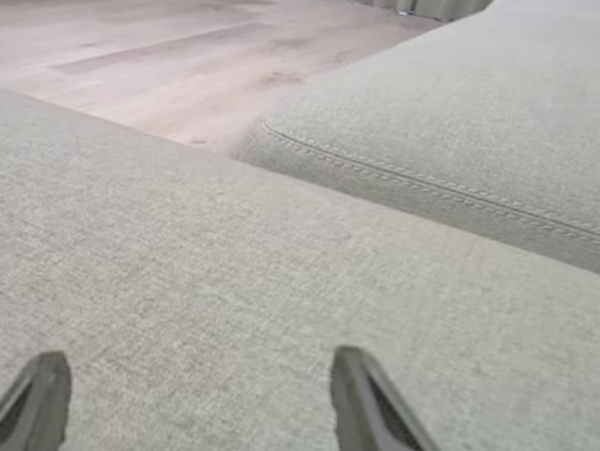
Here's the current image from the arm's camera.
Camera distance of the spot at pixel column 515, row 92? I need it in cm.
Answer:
Estimated at 53.1 cm.
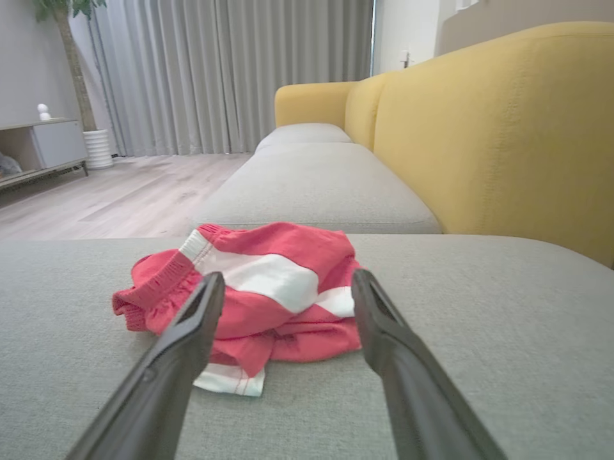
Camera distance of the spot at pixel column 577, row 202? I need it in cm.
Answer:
Estimated at 58.4 cm.
